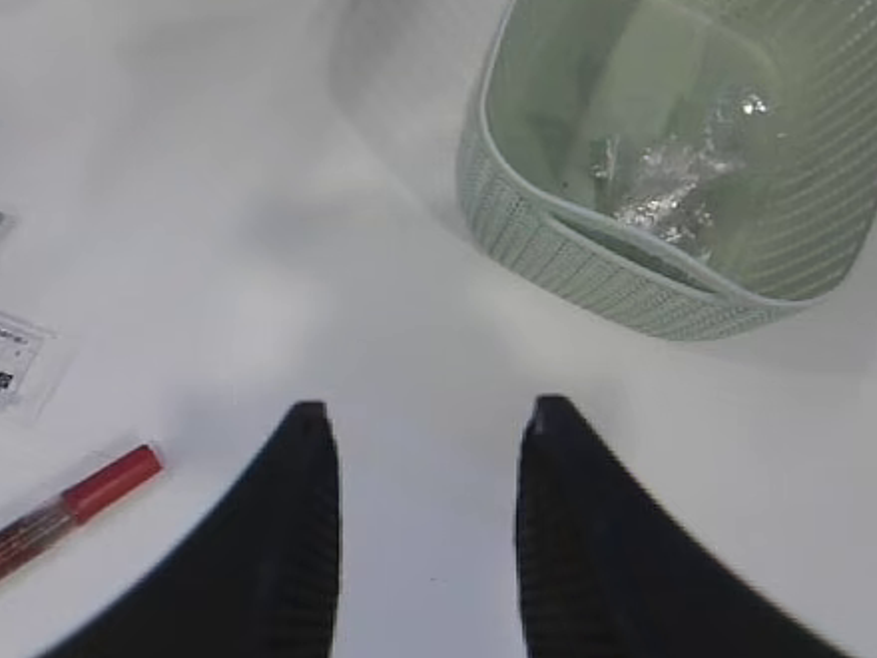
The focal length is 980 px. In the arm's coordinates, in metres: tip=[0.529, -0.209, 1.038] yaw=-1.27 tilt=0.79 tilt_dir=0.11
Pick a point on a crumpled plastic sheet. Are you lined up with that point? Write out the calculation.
Crumpled plastic sheet: pixel (670, 170)
Where the gripper would land if lowered vertically: (277, 530)
Error right in the image ≈ 0.153 m
Error up in the image ≈ 0.139 m
Image right, in the arm's axes = (cos(yaw), sin(yaw)) = (cos(-1.27), sin(-1.27)) = (0.296, -0.955)
Image up, in the arm's axes = (-sin(yaw), cos(yaw)) = (0.955, 0.296)
Move = error right * image right + error up * image up = 0.153 * (0.296, -0.955) + 0.139 * (0.955, 0.296) = (0.178, -0.105) m
New position = tip + move = (0.529, -0.209) + (0.178, -0.105) = (0.707, -0.314) m
Length of the move = sqrt(0.178^2 + (-0.105)^2) = 0.207 m
Lined up (within 0.02 m)? 0.207 >= 0.02, so no
